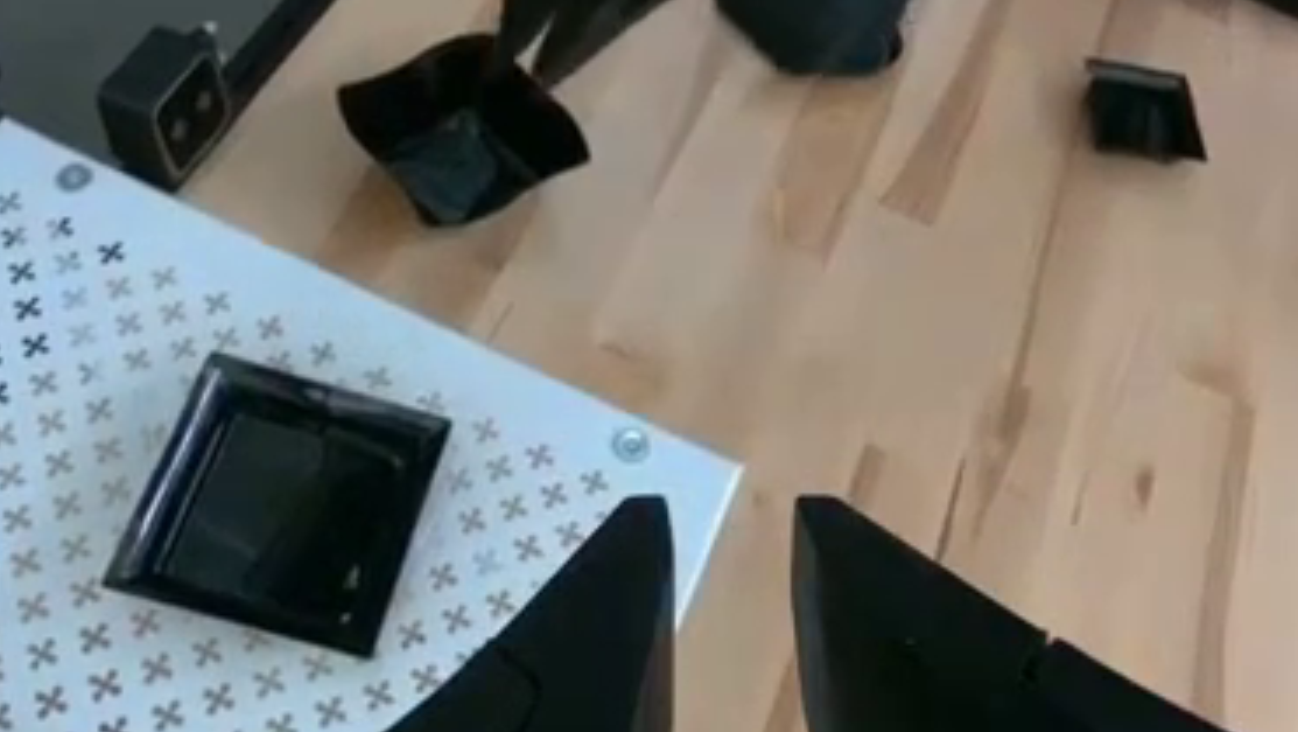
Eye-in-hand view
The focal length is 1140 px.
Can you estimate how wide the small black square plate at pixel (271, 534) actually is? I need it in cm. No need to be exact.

Approximately 6 centimetres

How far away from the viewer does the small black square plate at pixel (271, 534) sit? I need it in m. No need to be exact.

Approximately 0.27 metres

